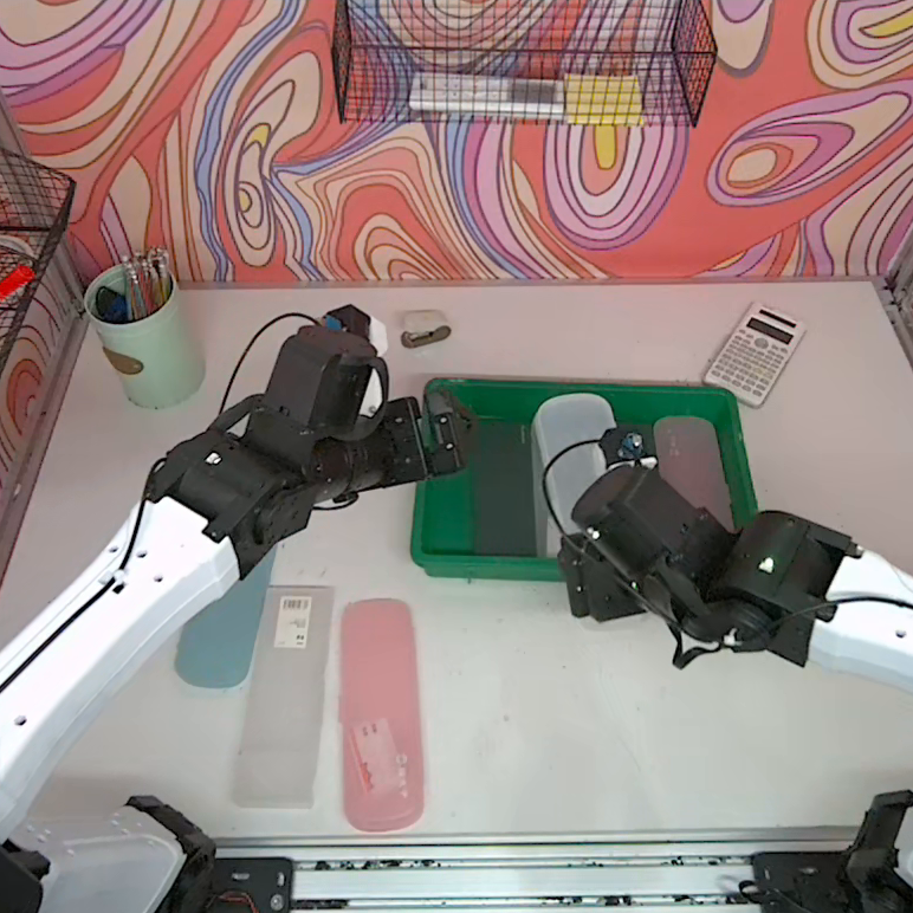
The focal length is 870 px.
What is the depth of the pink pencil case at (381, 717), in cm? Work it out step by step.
Actual size ≈ 22.3 cm
Edge pixels: (381, 599), (381, 835)
Size in pixels = 835 - 599 = 236 px
Depth = focal length × actual size / size in pixels = 870 × 22.3 / 236 = 82.2 cm
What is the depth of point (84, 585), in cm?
47.2
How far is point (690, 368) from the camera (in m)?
1.143
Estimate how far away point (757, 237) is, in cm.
122.2
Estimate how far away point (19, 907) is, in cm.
42.9
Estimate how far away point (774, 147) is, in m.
1.118
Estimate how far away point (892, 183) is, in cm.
115.5
